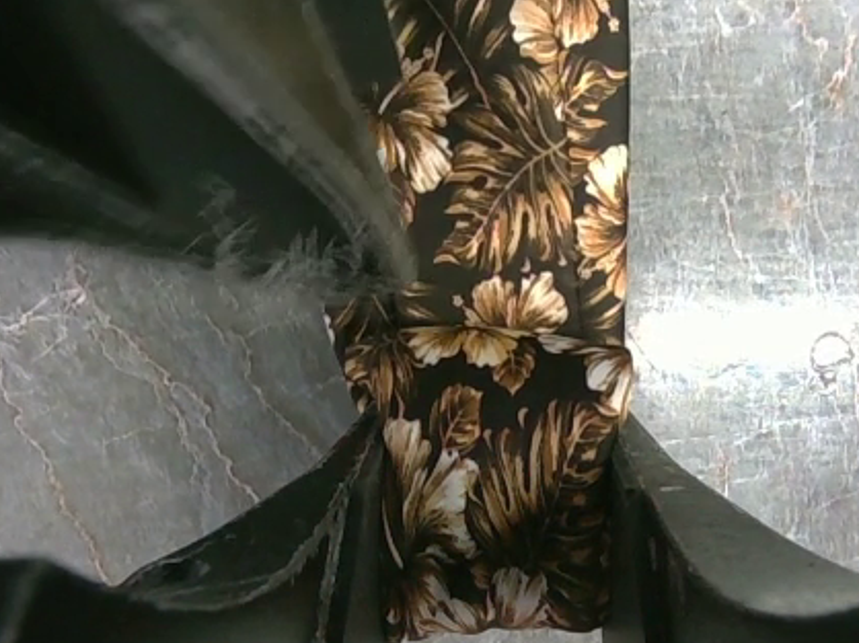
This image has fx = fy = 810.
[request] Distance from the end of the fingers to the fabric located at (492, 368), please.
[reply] 22 millimeters from the fingertips.
